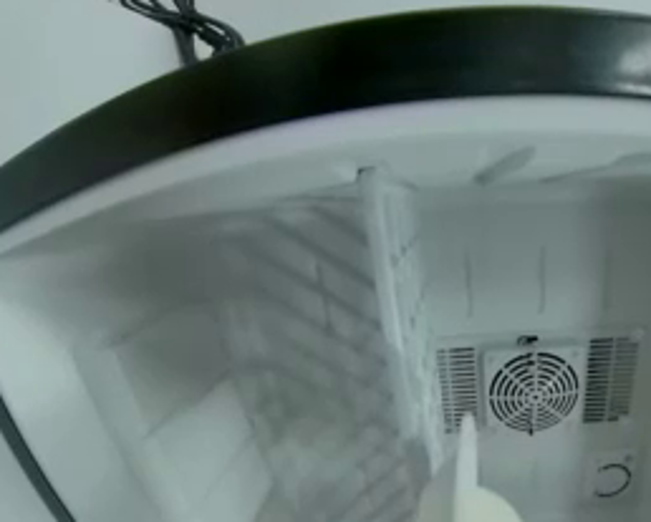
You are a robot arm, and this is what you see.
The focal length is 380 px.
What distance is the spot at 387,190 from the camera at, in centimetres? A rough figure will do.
Approximately 14 centimetres.
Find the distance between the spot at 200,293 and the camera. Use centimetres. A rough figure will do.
The depth is 29 centimetres.
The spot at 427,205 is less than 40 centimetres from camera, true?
yes
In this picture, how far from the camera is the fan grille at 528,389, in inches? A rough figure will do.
Looks like 11 inches.
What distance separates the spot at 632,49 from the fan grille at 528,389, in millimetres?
The distance is about 274 millimetres.
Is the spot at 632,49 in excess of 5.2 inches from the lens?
no
